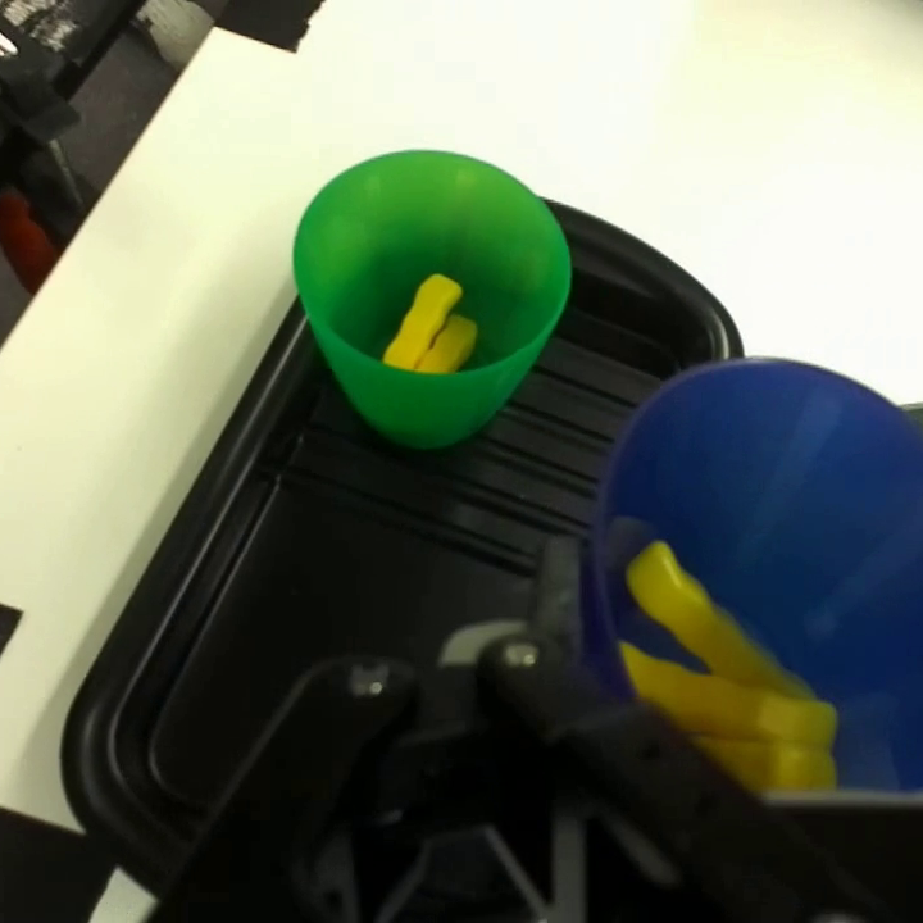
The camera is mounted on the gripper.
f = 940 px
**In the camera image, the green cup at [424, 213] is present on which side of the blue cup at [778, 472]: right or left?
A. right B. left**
B

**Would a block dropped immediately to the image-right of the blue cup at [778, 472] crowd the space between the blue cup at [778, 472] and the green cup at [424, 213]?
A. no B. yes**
A

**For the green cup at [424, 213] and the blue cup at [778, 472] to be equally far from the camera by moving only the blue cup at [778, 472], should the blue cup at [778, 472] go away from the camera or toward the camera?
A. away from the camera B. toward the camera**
A

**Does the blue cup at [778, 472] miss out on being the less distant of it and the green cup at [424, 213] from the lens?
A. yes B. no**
B

